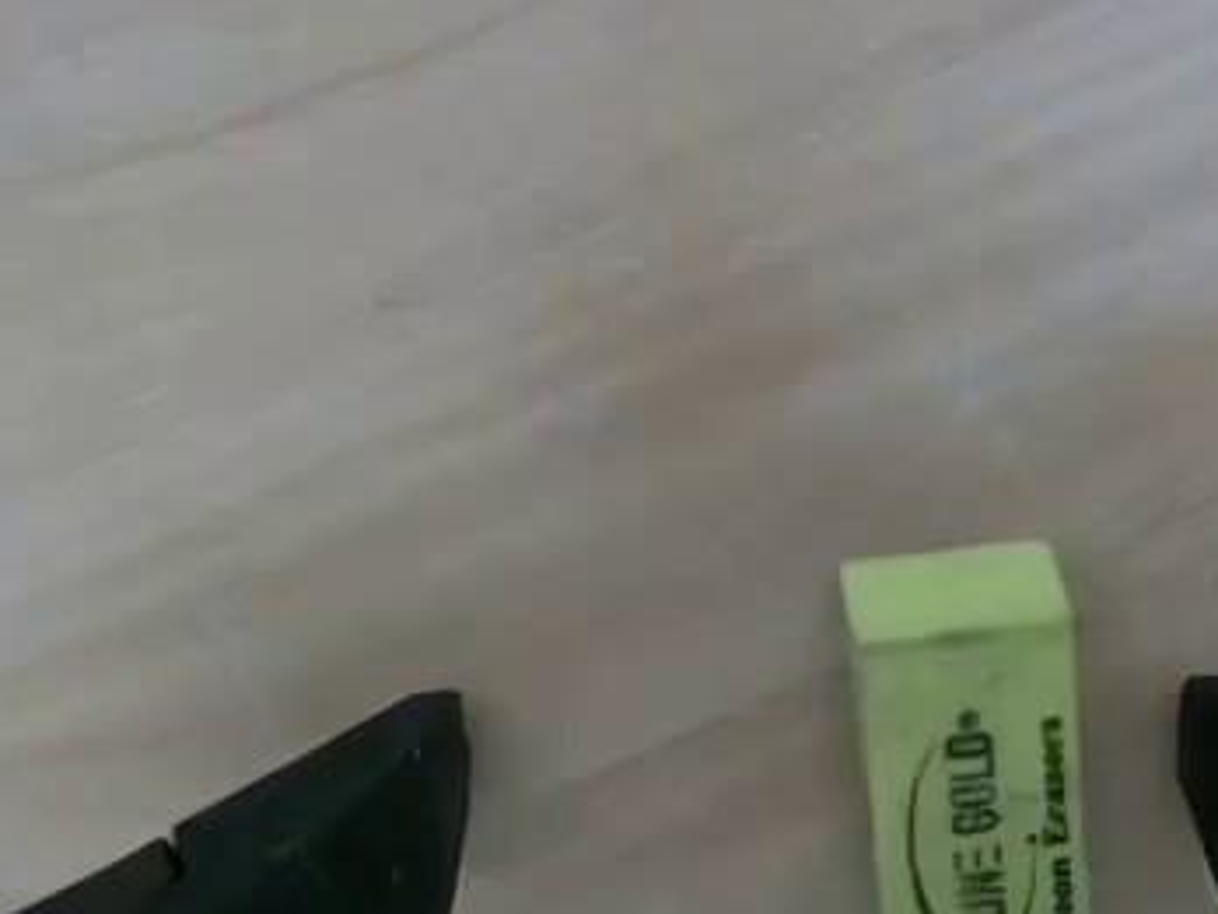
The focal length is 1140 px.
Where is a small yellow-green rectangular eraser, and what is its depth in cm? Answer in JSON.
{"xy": [978, 800], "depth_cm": 10.4}
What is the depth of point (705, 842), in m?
0.110
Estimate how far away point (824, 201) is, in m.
0.101
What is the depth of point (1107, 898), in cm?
11.2
